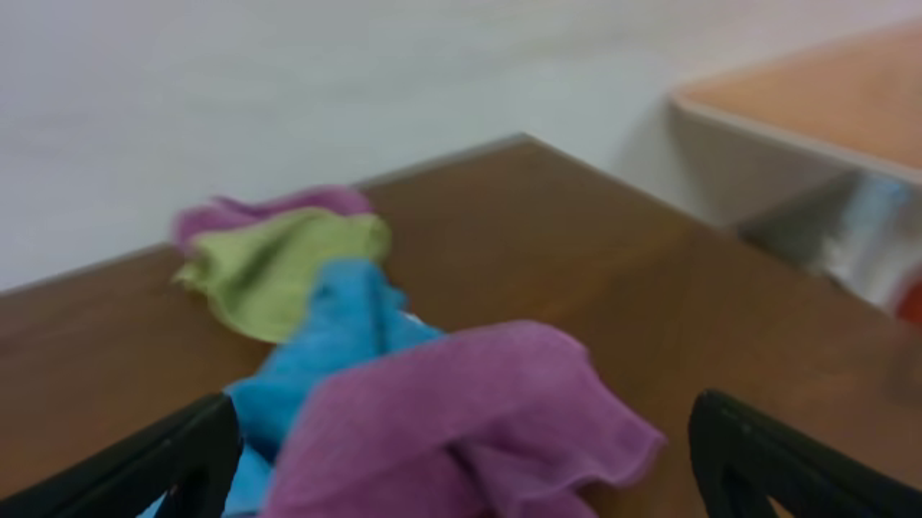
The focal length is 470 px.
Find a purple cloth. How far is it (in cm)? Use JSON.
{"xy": [466, 426], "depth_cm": 28.9}
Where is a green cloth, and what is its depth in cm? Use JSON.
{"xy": [254, 265], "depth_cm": 39.5}
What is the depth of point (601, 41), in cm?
73.7
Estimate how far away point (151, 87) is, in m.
0.48
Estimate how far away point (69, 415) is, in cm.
35.8
